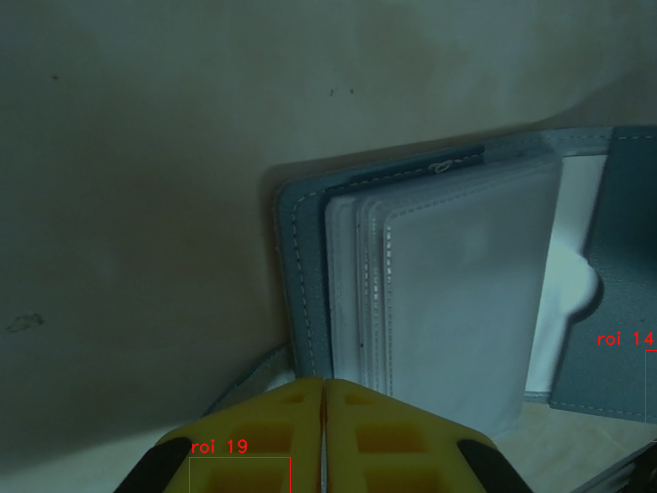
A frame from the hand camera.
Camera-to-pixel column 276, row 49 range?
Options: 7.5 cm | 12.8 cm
7.5 cm
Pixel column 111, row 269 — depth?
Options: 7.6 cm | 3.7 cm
7.6 cm
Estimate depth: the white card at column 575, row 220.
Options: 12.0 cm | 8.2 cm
12.0 cm
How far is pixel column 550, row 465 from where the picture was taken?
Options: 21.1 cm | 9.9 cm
21.1 cm
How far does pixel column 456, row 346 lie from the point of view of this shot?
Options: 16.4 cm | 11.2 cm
11.2 cm
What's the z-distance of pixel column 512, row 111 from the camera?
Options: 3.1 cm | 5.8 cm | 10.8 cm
10.8 cm
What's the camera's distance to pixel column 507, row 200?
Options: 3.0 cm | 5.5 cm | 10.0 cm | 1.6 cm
10.0 cm
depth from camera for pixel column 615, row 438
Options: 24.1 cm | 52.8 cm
24.1 cm
